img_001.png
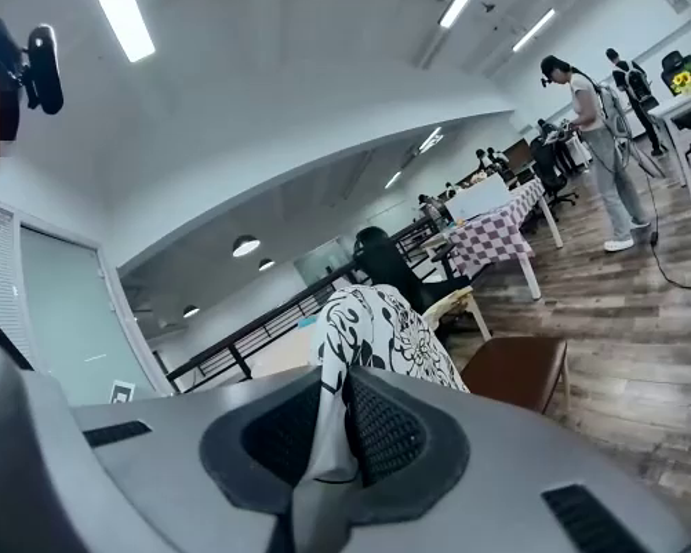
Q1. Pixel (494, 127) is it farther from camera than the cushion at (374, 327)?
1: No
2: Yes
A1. 2

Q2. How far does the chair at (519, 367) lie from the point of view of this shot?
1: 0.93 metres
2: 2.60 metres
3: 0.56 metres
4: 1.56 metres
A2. 3

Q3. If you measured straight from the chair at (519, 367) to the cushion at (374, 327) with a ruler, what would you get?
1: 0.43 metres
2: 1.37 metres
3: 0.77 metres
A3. 3

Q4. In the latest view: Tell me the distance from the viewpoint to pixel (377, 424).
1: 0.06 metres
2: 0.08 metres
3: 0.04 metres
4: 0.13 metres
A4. 2

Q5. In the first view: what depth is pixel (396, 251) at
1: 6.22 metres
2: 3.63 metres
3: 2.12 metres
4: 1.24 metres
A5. 4

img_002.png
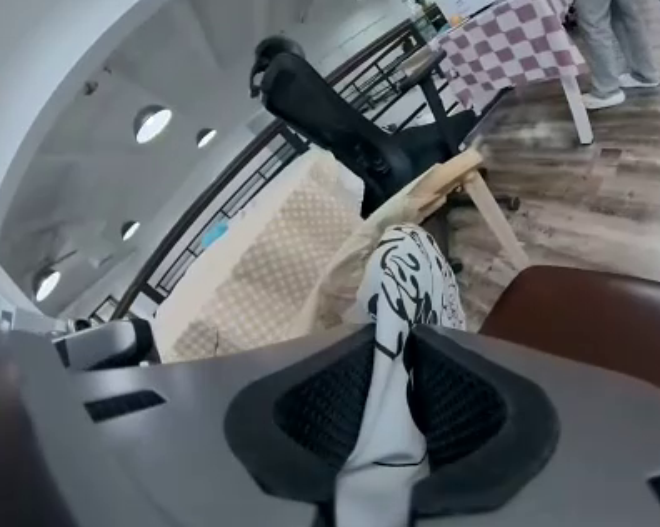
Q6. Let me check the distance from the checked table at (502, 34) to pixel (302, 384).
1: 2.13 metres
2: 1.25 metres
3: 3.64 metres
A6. 2

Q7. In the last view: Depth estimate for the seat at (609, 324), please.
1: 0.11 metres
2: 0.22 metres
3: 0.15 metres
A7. 2

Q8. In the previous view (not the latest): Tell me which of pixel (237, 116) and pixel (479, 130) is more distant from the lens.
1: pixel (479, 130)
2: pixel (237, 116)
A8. 1

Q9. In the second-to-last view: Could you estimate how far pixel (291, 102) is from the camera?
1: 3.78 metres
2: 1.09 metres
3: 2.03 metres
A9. 3

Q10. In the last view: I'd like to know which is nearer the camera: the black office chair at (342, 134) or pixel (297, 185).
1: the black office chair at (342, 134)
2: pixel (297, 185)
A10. 2

